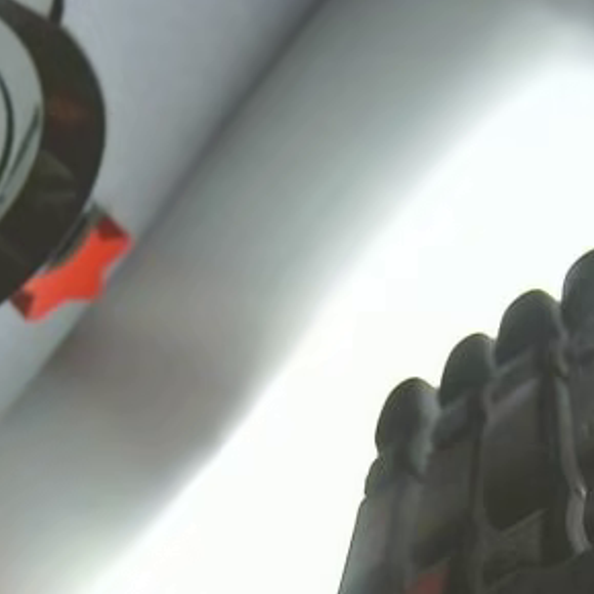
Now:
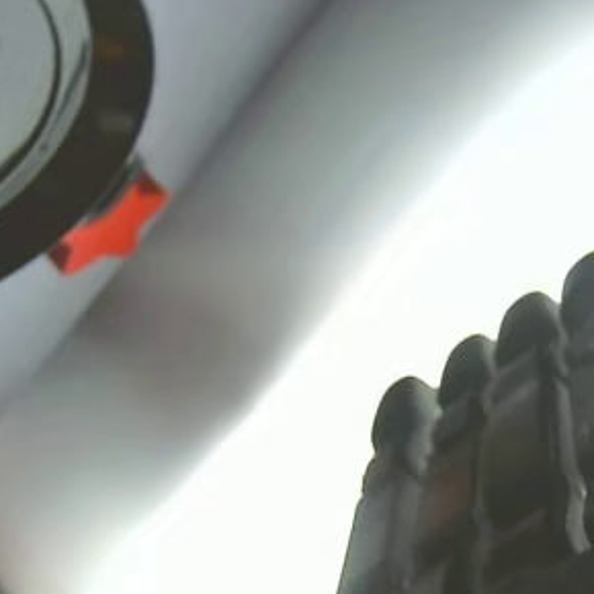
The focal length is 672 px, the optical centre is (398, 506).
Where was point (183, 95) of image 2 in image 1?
[141, 142]
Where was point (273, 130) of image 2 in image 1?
[234, 171]
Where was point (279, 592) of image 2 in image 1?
out of view
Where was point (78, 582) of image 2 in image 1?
out of view
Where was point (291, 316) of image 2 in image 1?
[259, 352]
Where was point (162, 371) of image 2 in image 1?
[133, 410]
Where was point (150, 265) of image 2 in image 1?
[117, 305]
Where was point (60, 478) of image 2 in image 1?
[33, 518]
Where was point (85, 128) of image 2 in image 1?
[41, 180]
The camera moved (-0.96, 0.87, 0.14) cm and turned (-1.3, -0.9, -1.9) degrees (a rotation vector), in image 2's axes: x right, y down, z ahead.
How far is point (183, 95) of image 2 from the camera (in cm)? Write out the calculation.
In image 1: (141, 142)
Lens distortion: small
With the camera's turn undone = (141, 142) rotated by (1.3, 0.9, 1.9) degrees = (162, 116)
Disparity in x = 162 - 183 = -21 px
Pixels from centre = 162 - 398 = -236 px
Depth = (focal length * move right - pixels from centre * move ahead) / disparity = (672 * (-0.96) - (-236) * 0.14) / (-21) = (-645.12 - (-33.04)) / (-21) = -612.08 / (-21) = 29.1 cm
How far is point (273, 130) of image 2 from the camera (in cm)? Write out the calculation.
In image 1: (234, 171)
Lens distortion: small
With the camera's turn undone = (234, 171) rotated by (1.3, 0.9, 1.9) degrees = (255, 148)
Disparity in x = 255 - 273 = -18 px
Pixels from centre = 255 - 398 = -143 px
Depth = (focal length * move right - pixels from centre * move ahead) / disparity = (672 * (-0.96) - (-143) * 0.14) / (-18) = (-645.12 - (-20.02)) / (-18) = -625.1 / (-18) = 34.7 cm
